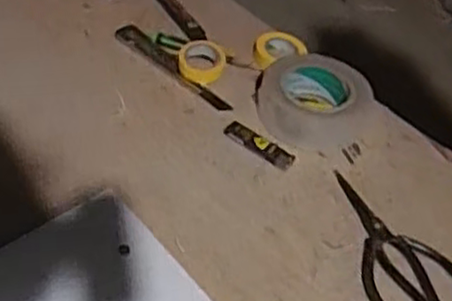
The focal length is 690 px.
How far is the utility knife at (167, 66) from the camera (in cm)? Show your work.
Edges: (118, 28), (232, 108)
Real size parallel to the image plane: about 17.4 cm
Size in the image = sqrt((232 - 118)^2 + (108 - 28)^2) = 139 px
Distance = focal length * real size / size in the image = 690 * 17.4 / 139 = 86.4 cm
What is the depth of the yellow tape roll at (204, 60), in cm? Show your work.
Edges: (177, 63), (226, 63)
Real size parallel to the image plane: about 6.2 cm
Size in the image = 226 - 177 = 49 px
Distance = focal length * real size / size in the image = 690 * 6.2 / 49 = 87.3 cm
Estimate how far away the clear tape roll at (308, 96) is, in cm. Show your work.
Edges: (255, 102), (376, 102)
Real size parallel to the image plane: about 14.3 cm
Size in the image = 376 - 255 = 121 px
Distance = focal length * real size / size in the image = 690 * 14.3 / 121 = 81.5 cm
